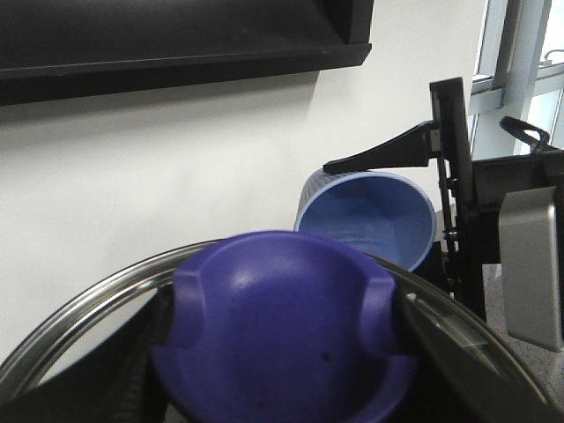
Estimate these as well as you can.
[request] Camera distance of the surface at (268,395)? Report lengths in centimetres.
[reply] 10.6
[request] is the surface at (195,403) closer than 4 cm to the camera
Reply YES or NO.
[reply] NO.
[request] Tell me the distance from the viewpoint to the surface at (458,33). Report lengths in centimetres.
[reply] 66.7
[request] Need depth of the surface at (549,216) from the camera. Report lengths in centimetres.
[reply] 18.9
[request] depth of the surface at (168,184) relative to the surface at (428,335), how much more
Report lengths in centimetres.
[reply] 33.6
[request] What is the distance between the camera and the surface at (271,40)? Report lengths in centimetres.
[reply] 39.5
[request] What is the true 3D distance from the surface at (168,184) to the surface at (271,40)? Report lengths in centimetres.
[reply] 17.0
